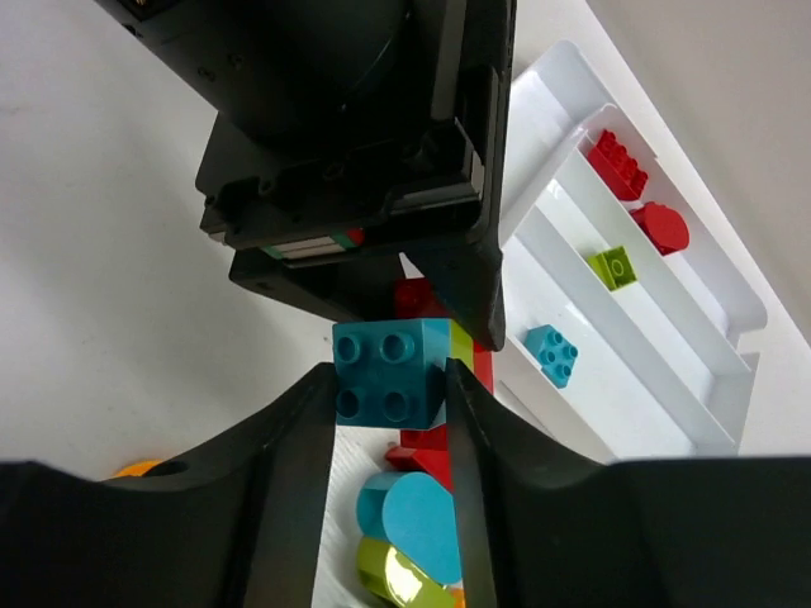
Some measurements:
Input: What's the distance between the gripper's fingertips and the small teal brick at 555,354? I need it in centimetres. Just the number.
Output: 21.0
